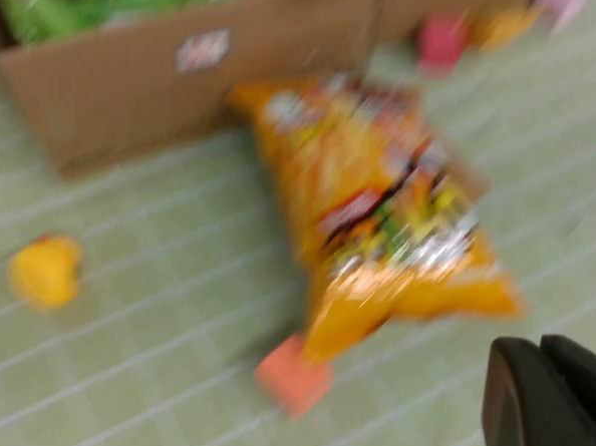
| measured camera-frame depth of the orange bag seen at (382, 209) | 41.7 centimetres |
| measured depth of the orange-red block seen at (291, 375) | 40.7 centimetres |
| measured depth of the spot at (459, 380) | 44.3 centimetres |
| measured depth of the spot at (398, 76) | 60.3 centimetres |
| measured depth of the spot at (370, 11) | 50.2 centimetres |
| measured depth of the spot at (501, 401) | 10.4 centimetres |
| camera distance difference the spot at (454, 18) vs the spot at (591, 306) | 14.1 centimetres |
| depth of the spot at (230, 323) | 45.5 centimetres |
